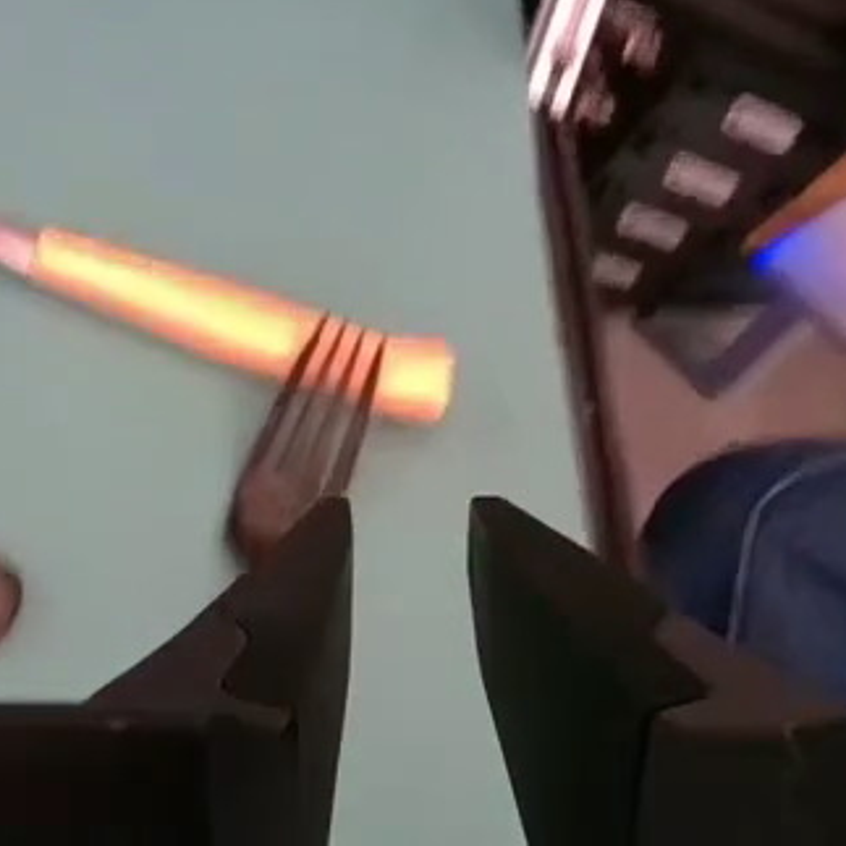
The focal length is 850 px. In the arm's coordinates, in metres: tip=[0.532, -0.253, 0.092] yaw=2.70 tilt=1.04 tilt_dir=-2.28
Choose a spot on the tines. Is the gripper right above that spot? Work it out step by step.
Tines: pixel (318, 415)
Going straight down, the gripper lands at: (204, 708)
Error right in the picture: about 0.020 m
Error up in the picture: about 0.072 m
Picture right, in the arm's axes = (cos(yaw), sin(yaw)) = (cos(2.70), sin(2.70)) = (-0.904, 0.427)
Picture up, in the arm's axes = (-sin(yaw), cos(yaw)) = (-0.427, -0.904)
Move = error right * picture right + error up * picture up = 0.020 * (-0.904, 0.427) + 0.072 * (-0.427, -0.904) = (-0.049, -0.057) m
Target = tip + move = (0.532, -0.253) + (-0.049, -0.057) = (0.483, -0.310) m
Length of the move = sqrt((-0.049)^2 + (-0.057)^2) = 0.075 m
Lined up (within 0.02 m)? 0.075 >= 0.02, so no
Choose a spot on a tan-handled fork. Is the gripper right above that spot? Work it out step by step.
Tan-handled fork: pixel (85, 271)
Going straight down, the gripper lands at: (204, 708)
Error right in the picture: about -0.042 m
Error up in the picture: about 0.096 m
Picture right, in the arm's axes = (cos(yaw), sin(yaw)) = (cos(2.70), sin(2.70)) = (-0.904, 0.427)
Picture up, in the arm's axes = (-sin(yaw), cos(yaw)) = (-0.427, -0.904)
Move = error right * picture right + error up * picture up = -0.042 * (-0.904, 0.427) + 0.096 * (-0.427, -0.904) = (-0.003, -0.105) m
Target = tip + move = (0.532, -0.253) + (-0.003, -0.105) = (0.529, -0.358) m
Length of the move = sqrt((-0.003)^2 + (-0.105)^2) = 0.105 m
Lined up (within 0.02 m)? 0.105 >= 0.02, so no
